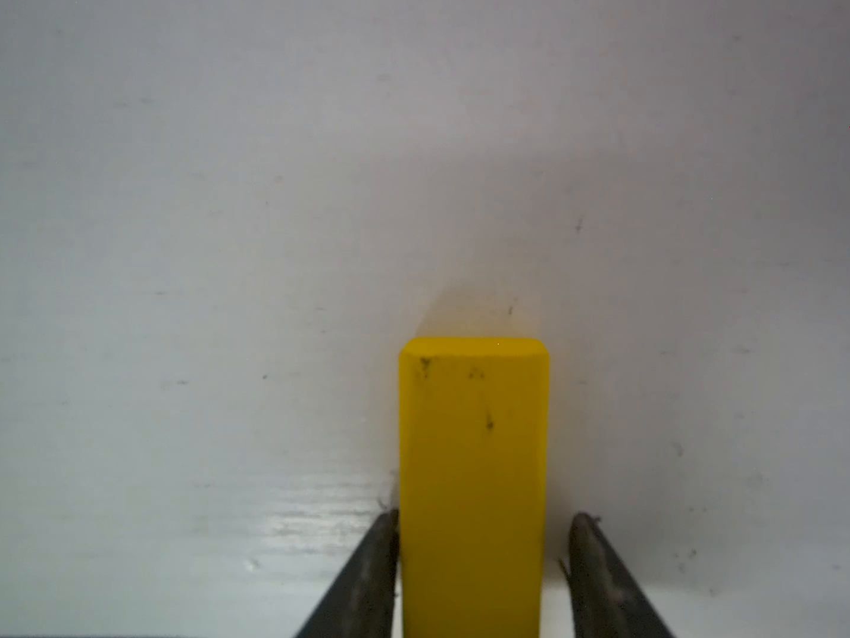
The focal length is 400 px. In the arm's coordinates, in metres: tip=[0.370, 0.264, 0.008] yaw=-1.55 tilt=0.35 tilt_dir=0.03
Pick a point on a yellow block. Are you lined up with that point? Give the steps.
Yellow block: at (473, 446)
Where the gripper would land: (495, 540)
Offset right in the picture ≈ -0.005 m
Offset up in the picture ≈ 0.028 m
Picture right, in the arm's axes = (cos(yaw), sin(yaw)) = (cos(-1.55), sin(-1.55)) = (0.021, -1.000)
Picture up, in the arm's axes = (-sin(yaw), cos(yaw)) = (1.000, 0.021)
Move = offset right × picture right + offset up × picture up = -0.005 × (0.021, -1.000) + 0.028 × (1.000, 0.021) = (0.028, 0.006) m
Target = tip + move = (0.370, 0.264) + (0.028, 0.006) = (0.398, 0.270) m
Distance to move = √(0.028² + 0.006²) = 0.029 m
Lined up (within 0.02 m)? 0.029 ≥ 0.02, so no
